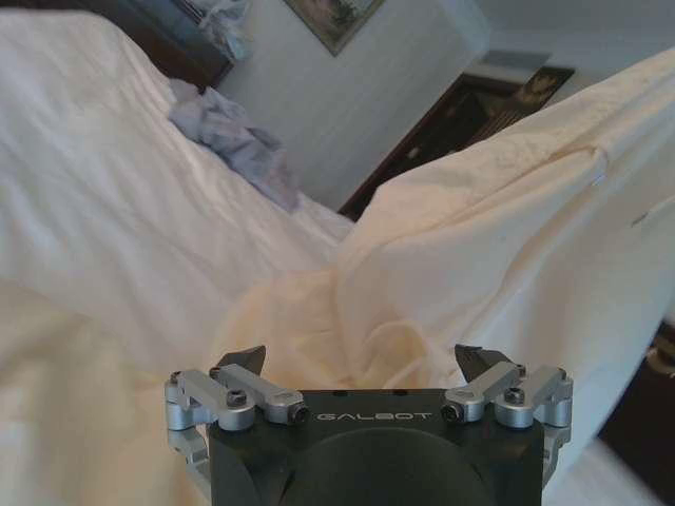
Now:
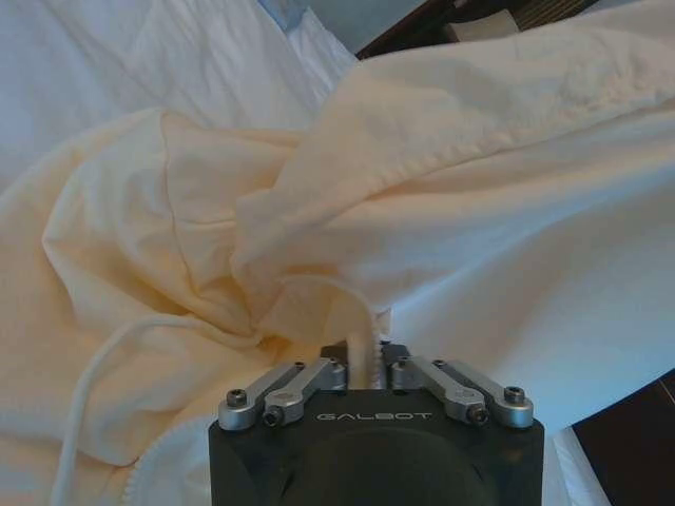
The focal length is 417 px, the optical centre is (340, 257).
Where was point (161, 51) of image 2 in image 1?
[229, 250]
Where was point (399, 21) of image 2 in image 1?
[366, 179]
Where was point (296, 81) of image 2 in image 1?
[310, 247]
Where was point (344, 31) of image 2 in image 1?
[323, 197]
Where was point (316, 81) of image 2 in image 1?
[322, 243]
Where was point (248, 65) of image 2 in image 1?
[278, 244]
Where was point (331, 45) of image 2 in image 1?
[321, 212]
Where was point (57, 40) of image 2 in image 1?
[180, 260]
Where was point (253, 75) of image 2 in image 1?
[283, 250]
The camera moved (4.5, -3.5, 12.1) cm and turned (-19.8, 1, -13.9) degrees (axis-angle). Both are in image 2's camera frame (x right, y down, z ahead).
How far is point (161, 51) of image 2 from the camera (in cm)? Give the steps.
Match in image 1: (229, 250)
Lens distortion: small
Without the rotation = (229, 250) rotated by (19.8, -1, 13.9) degrees = (236, 69)
Parallax in x = 236 − 161 = 75 px
Pixels from centre = 236 − 340 = -104 px
Depth = (focal length × move right − pixels from centre × move ahead) / parallax = (417 × 4.5 − (-104) × 12.1) / 75 = (1876.5 − (-1258.4)) / 75 = 3134.9 / 75 = 41.8 cm
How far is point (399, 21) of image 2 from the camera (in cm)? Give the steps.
Match in image 1: (366, 179)
Lens distortion: small
Without the rotation = (366, 179) rotated by (19.8, -1, 13.9) degrees = (401, 24)
Parallax in y = 24 − 21 = 3 px, too small to triangulate
Depth by eye ≈ 336.6 cm
